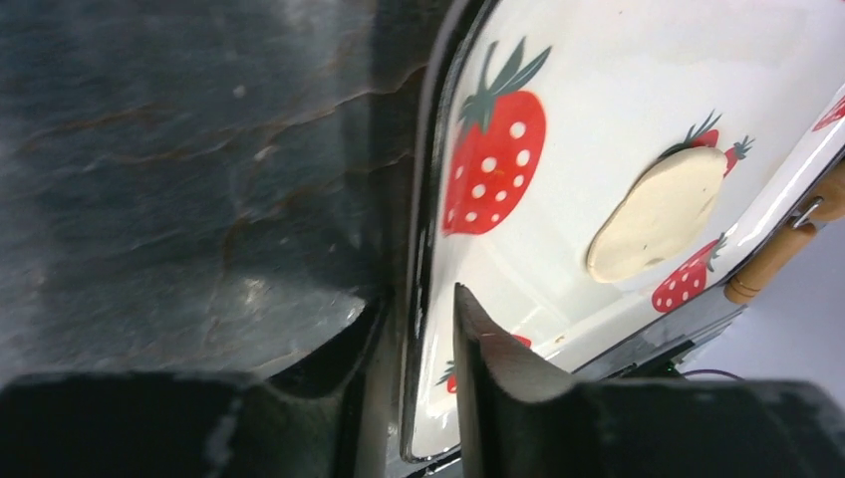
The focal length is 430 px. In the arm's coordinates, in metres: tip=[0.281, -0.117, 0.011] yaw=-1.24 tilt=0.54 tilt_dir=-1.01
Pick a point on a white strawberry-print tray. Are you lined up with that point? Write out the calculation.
White strawberry-print tray: at (597, 85)
Where the gripper would land: (423, 293)
Gap right in the picture: about 0.063 m
Gap up in the picture: about 0.060 m
Picture right, in the arm's axes = (cos(yaw), sin(yaw)) = (cos(-1.24), sin(-1.24)) = (0.325, -0.946)
Picture up, in the arm's axes = (-sin(yaw), cos(yaw)) = (0.946, 0.325)
Move = gap right * picture right + gap up * picture up = 0.063 * (0.325, -0.946) + 0.060 * (0.946, 0.325) = (0.077, -0.040) m
Target = tip + move = (0.281, -0.117) + (0.077, -0.040) = (0.358, -0.157) m
Length of the move = sqrt(0.077^2 + (-0.040)^2) = 0.087 m
Lined up (within 0.02 m)? 0.087 >= 0.02, so no
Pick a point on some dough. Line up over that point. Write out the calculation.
Dough: at (656, 224)
Where the gripper would land: (423, 293)
Gap right in the picture: about 0.138 m
Gap up in the picture: about -0.032 m, ignoring height (the point only appears above the landing spot because of the viewpoint)
Picture right, in the arm's axes = (cos(yaw), sin(yaw)) = (cos(-1.24), sin(-1.24)) = (0.325, -0.946)
Picture up, in the arm's axes = (-sin(yaw), cos(yaw)) = (0.946, 0.325)
Move = gap right * picture right + gap up * picture up = 0.138 * (0.325, -0.946) + (-0.032) * (0.946, 0.325) = (0.015, -0.141) m
Target = tip + move = (0.281, -0.117) + (0.015, -0.141) = (0.296, -0.258) m
Length of the move = sqrt(0.015^2 + (-0.141)^2) = 0.142 m
Lined up before moving (within 0.02 m)? 0.142 >= 0.02, so no
